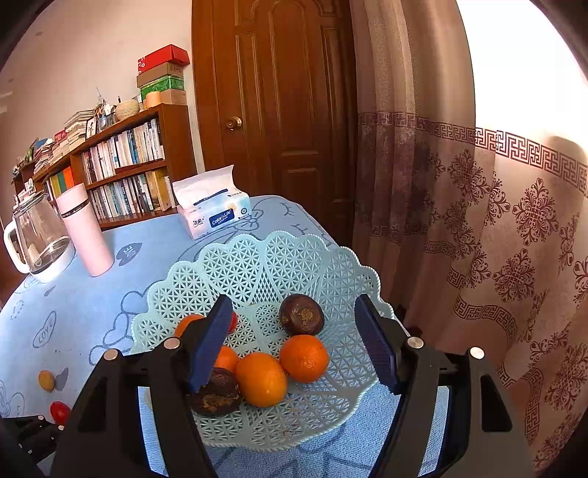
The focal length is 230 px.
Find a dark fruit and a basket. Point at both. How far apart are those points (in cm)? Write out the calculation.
Dark fruit: at (301, 315), depth ≈ 19.0 cm
Basket: at (257, 257), depth ≈ 25.6 cm
Offset in the image plane ≈ 6.7 cm
Depth offset = 25.6 − 19.0 = 6.6 cm
Total distance = √(offset in the image plane² + depth offset²) = √(6.7² + 6.6²) = 9.4 cm
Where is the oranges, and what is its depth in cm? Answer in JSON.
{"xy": [304, 357], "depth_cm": 14.3}
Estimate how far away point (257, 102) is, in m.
0.940
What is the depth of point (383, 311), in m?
0.151
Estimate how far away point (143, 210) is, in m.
1.059
